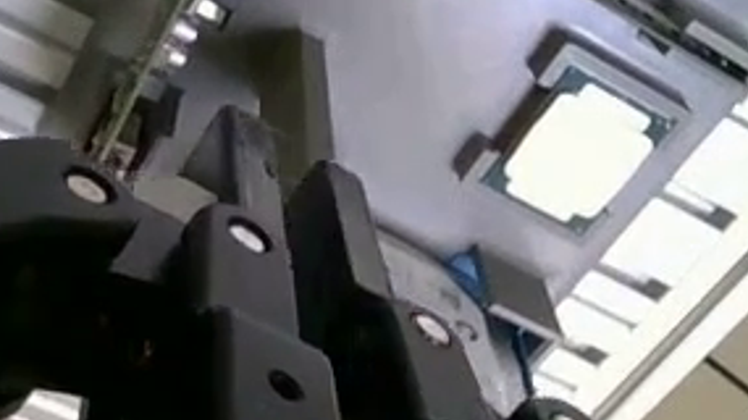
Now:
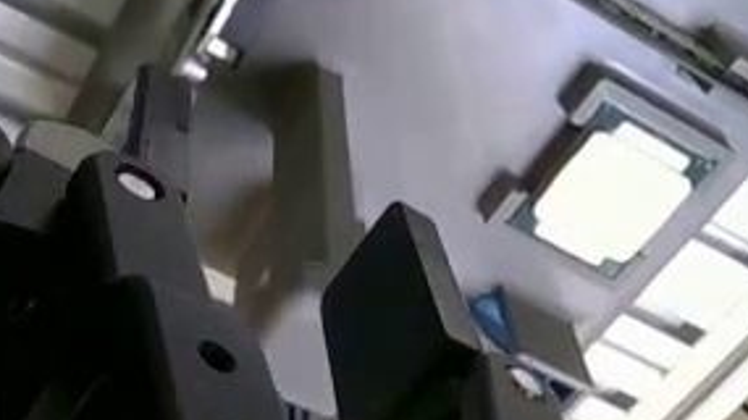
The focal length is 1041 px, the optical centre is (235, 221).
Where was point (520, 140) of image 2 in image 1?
[492, 103]
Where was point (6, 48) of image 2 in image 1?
[6, 18]
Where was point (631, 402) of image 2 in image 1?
[601, 357]
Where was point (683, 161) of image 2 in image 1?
[644, 121]
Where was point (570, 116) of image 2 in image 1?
[538, 79]
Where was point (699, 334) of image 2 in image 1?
[664, 290]
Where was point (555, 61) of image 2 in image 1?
[523, 27]
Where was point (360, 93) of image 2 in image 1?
[341, 57]
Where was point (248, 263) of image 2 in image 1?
hidden
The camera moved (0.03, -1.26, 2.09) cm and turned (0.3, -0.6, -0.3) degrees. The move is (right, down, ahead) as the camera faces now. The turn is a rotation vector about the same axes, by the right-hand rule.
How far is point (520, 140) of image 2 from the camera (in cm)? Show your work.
Match in image 1: (492, 103)
Lens distortion: small
Corrected for the turn = (492, 103) rotated by (-0.3, 0.6, 0.3) degrees = (504, 110)
Disparity in y = 110 − 140 = -30 px
Pixels from centre = 110 − 221 = -111 px
Depth = (focal length × move down − pixels from centre × move ahead) ÷ disparity = (1041 × (-1.26) − (-111) × 2.09) ÷ (-30) = (-1311.66 − (-231.99)) ÷ (-30) = -1079.67 ÷ (-30) = 36.0 cm
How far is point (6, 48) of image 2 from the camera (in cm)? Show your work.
Match in image 1: (6, 18)
Lens distortion: small
Corrected for the turn = (6, 18) rotated by (-0.3, 0.6, 0.3) degrees = (19, 23)
Disparity in y = 23 − 48 = -25 px
Pixels from centre = 23 − 221 = -198 px
Depth = (focal length × move down − pixels from centre × move ahead) ÷ disparity = (1041 × (-1.26) − (-198) × 2.09) ÷ (-25) = (-1311.66 − (-413.82)) ÷ (-25) = -897.84 ÷ (-25) = 35.9 cm
